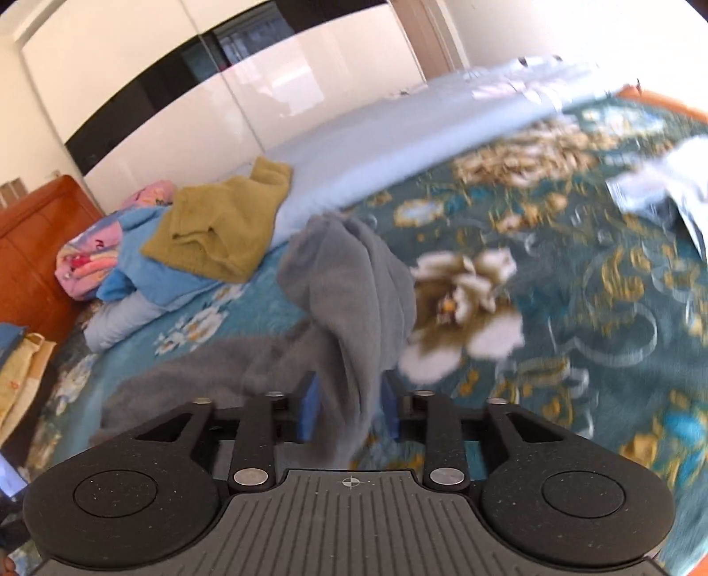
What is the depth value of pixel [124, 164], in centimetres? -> About 148.6cm.
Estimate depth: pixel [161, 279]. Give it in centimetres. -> Looks like 54.5cm.
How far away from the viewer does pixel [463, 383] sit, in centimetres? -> Pixel [463, 383] sits about 22.3cm away.
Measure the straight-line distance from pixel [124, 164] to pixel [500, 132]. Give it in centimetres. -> roughly 193.9cm
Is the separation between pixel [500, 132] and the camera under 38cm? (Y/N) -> N.
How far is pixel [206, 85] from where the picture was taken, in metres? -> It's about 1.395m away.
